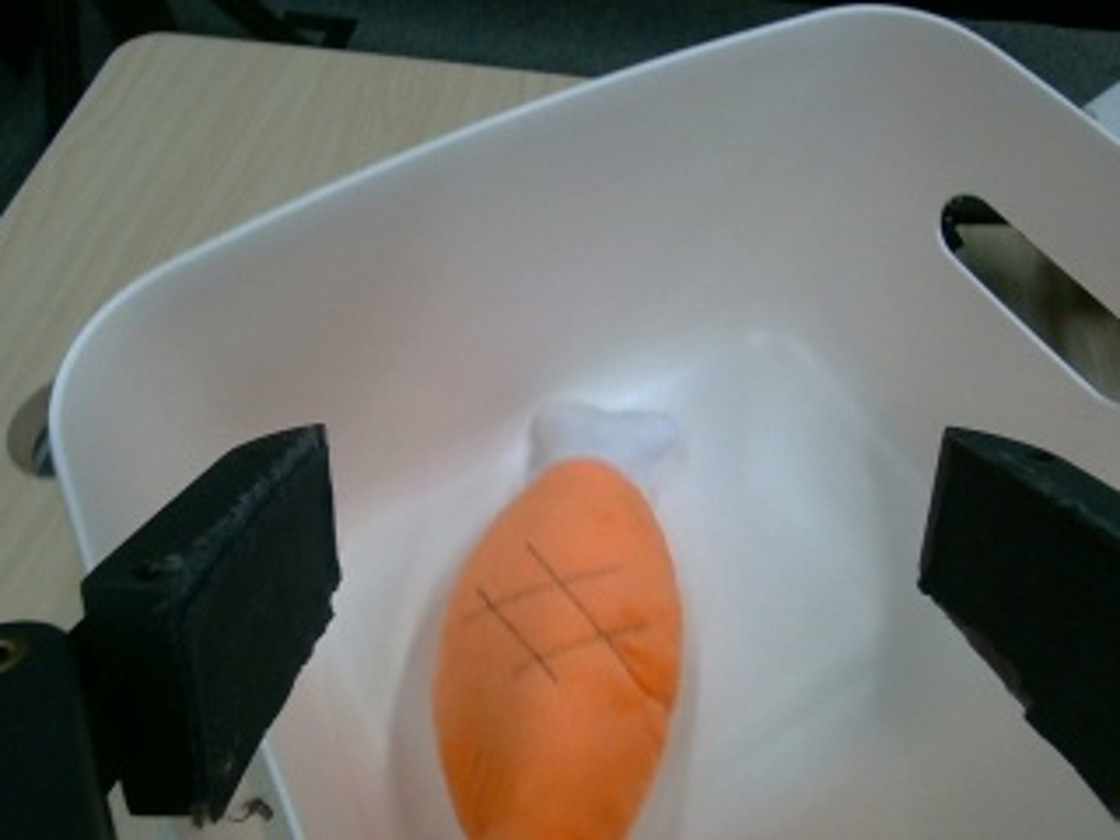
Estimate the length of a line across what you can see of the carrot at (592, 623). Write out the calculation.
Physical size ≈ 7.6 cm
Opposite edges: (439, 623), (684, 623)
Size in pixels = 684 − 439 = 245 px
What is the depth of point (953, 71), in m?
0.218
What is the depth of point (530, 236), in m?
0.229
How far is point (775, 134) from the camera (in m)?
0.248
